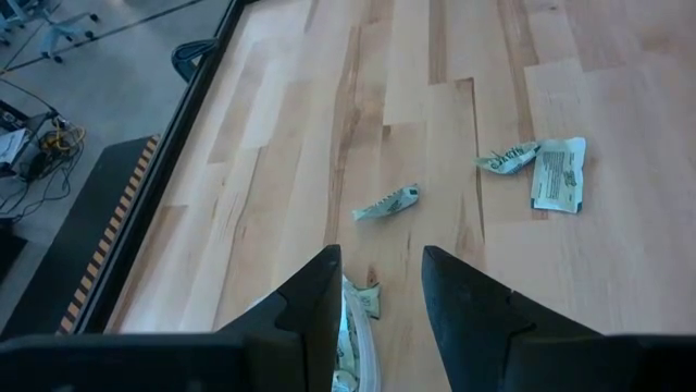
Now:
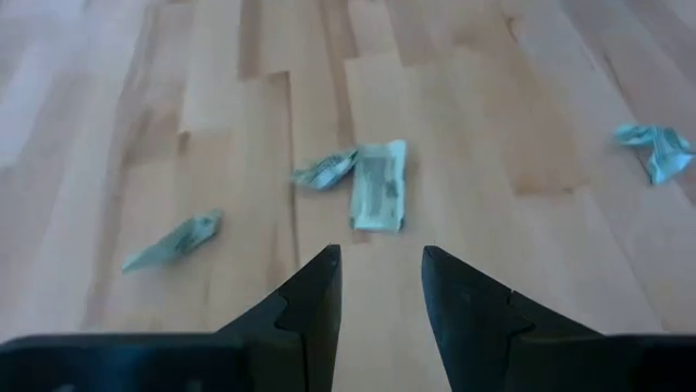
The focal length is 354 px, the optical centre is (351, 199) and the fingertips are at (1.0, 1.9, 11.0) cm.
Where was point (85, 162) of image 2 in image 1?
[314, 145]
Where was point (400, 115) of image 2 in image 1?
[580, 116]
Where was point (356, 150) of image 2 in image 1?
[538, 145]
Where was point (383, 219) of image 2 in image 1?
[561, 202]
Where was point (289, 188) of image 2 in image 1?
[475, 171]
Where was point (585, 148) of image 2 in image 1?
out of view
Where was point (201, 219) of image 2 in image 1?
[408, 189]
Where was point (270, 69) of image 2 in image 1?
[456, 76]
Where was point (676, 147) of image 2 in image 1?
out of view
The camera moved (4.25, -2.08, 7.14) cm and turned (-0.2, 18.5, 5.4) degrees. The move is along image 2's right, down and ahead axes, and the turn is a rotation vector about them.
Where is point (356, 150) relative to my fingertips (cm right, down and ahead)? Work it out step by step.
Match in image 1: (538, 145)
Lens distortion: small
Corrected for the turn = (538, 145) rotated by (0.2, -18.5, -5.4) degrees = (404, 139)
Shift in x = 404 - 356 = 48 px
Pixels from centre = 404 - 351 = 53 px
Depth = (focal length · move right - pixels from centre · move ahead) / shift = (354 · 4.25 - 53 · 7.14) / 48 = (1504.5 - 378.42) / 48 = 1126.08 / 48 = 23.5 cm
Right of the camera = (x - centre x) · depth / focal length = (356 - 351) · 23.5 / 354 = 0.3 cm
Down from the camera = (y - centre y) · depth / focal length = (150 - 199) · 23.5 / 354 = -3.3 cm
Offset = (right, down, depth) - fingertips = (0.3, -3.3, 23.5) - (1.0, 1.9, 11.0) = (-0.7, -5.2, 12.5) cm
Between the fingers? no
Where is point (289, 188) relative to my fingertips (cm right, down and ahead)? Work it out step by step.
Match in image 1: (475, 171)
Lens distortion: small
Corrected for the turn = (475, 171) rotated by (0.2, -18.5, -5.4) degrees = (353, 166)
Shift in x = 353 - 289 = 64 px
Pixels from centre = 353 - 351 = 2 px
Depth = (focal length · move right - pixels from centre · move ahead) / shift = (354 · 4.25 - 2 · 7.14) / 64 = (1504.5 - 14.28) / 64 = 1490.22 / 64 = 23.3 cm
Right of the camera = (x - centre x) · depth / focal length = (289 - 351) · 23.3 / 354 = -4.1 cm
Down from the camera = (y - centre y) · depth / focal length = (188 - 199) · 23.3 / 354 = -0.7 cm
Offset = (right, down, depth) - fingertips = (-4.1, -0.7, 23.3) - (1.0, 1.9, 11.0) = (-5.1, -2.6, 12.3) cm
Between the fingers? no
